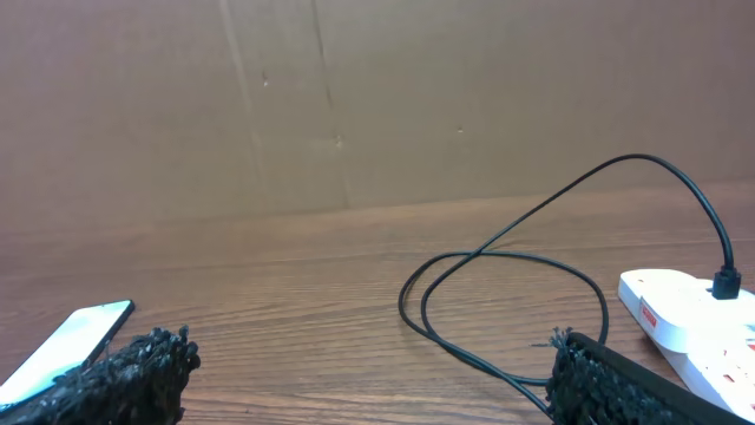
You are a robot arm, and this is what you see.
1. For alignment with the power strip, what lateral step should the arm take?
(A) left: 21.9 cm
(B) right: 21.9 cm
B
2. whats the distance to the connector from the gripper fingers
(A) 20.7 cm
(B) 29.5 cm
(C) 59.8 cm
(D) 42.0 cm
B
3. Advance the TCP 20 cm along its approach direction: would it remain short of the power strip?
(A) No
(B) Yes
A
